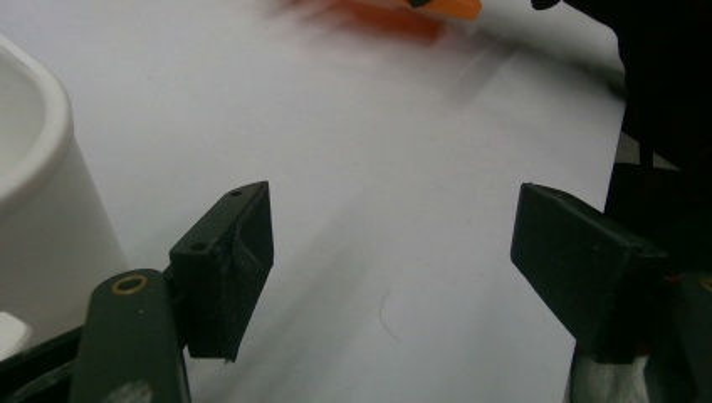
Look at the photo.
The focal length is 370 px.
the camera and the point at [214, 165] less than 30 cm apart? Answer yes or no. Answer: yes
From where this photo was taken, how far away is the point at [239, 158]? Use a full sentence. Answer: The z-distance from the camera to the point at [239, 158] is 18.1 cm.
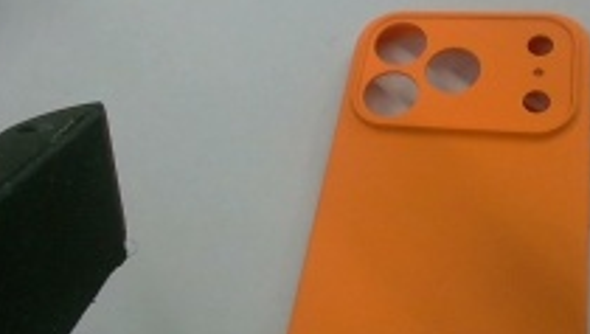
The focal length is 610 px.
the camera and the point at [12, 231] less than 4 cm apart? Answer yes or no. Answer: no
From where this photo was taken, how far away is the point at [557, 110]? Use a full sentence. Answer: The z-distance from the camera to the point at [557, 110] is 16.4 cm.
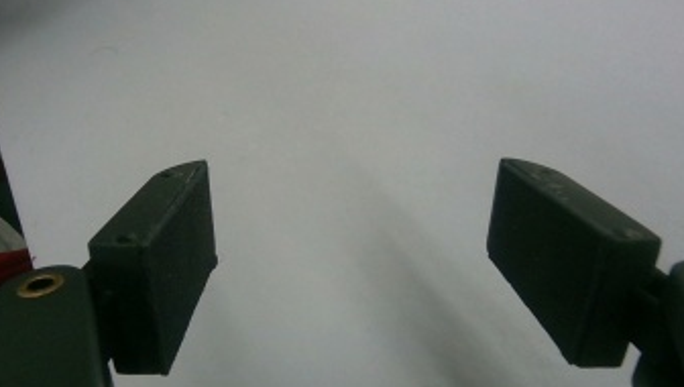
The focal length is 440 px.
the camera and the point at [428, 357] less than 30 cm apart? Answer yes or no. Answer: yes
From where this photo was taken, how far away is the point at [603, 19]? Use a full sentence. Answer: The z-distance from the camera to the point at [603, 19] is 19.9 cm.
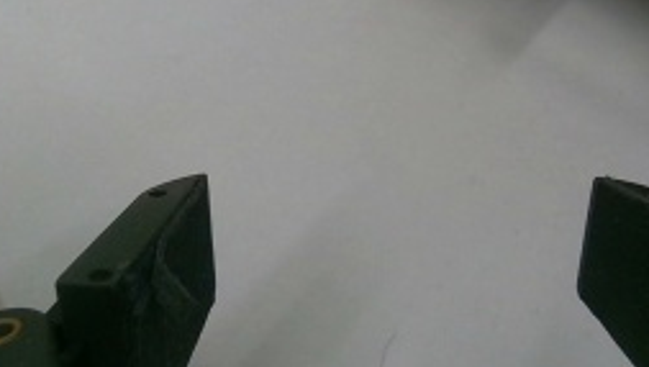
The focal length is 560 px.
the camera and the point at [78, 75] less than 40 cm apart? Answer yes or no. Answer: yes
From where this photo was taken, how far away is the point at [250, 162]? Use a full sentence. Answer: The z-distance from the camera to the point at [250, 162] is 18.5 cm.
